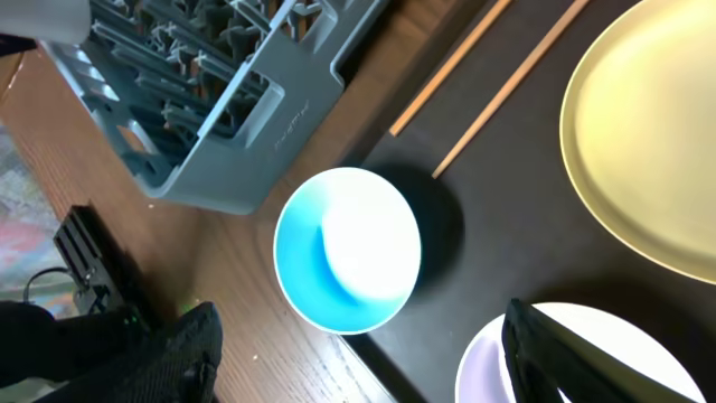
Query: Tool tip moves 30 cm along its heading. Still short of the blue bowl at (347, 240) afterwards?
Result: Nope.
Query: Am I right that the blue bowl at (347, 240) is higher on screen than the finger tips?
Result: Yep.
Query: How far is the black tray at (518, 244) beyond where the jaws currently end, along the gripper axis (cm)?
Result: 14.8 cm.
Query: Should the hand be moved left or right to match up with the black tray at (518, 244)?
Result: Right.
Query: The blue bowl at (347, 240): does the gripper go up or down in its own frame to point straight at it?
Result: Down.
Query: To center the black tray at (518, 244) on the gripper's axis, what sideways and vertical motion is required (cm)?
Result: Right: 11.4 cm, then down: 6.3 cm.
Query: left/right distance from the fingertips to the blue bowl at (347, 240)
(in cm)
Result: Left: 0.8 cm.
